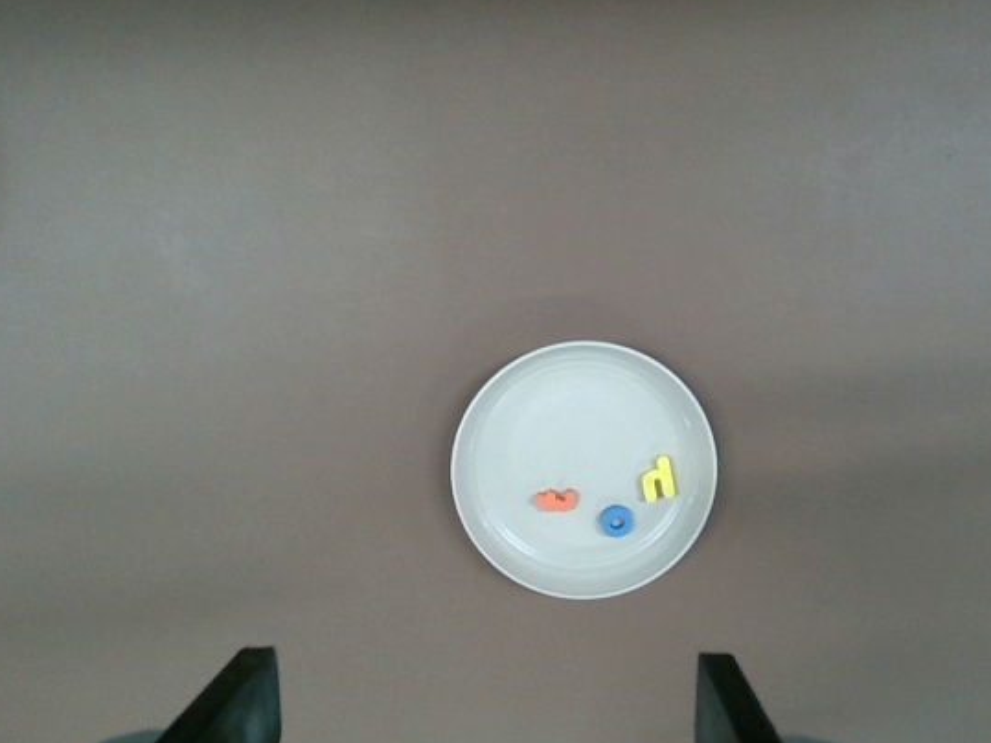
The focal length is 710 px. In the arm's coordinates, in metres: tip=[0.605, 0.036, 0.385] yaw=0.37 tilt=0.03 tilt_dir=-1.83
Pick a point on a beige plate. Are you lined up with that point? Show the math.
Beige plate: at (539, 425)
Spot straight below the gripper: (531, 416)
Offset right in the image ≈ 0.006 m
Offset up in the image ≈ -0.008 m
Image right, in the arm's axes = (cos(yaw), sin(yaw)) = (cos(0.37), sin(0.37)) = (0.932, 0.362)
Image up, in the arm's axes = (-sin(yaw), cos(yaw)) = (-0.362, 0.932)
Move = offset right × image right + offset up × image up = 0.006 × (0.932, 0.362) + (-0.008) × (-0.362, 0.932) = (0.008, -0.005) m
New position = tip + move = (0.605, 0.036) + (0.008, -0.005) = (0.613, 0.031) m
Length of the move = √(0.008² + (-0.005)²) = 0.009 m
Lined up (within 0.02 m)? 0.009 < 0.02, so yes
